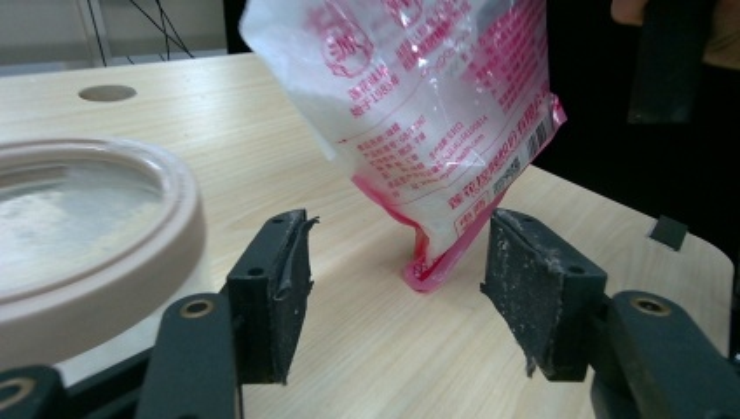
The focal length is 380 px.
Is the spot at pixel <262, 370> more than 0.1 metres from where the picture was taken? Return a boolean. False
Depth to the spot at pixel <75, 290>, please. 0.075 metres.
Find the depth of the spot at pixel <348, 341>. It's about 0.181 metres away.
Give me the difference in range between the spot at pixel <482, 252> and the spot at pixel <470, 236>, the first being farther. My estimate is 0.053 metres.
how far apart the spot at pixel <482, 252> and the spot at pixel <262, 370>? 0.209 metres or so.
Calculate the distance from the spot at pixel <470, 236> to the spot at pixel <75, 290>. 0.173 metres
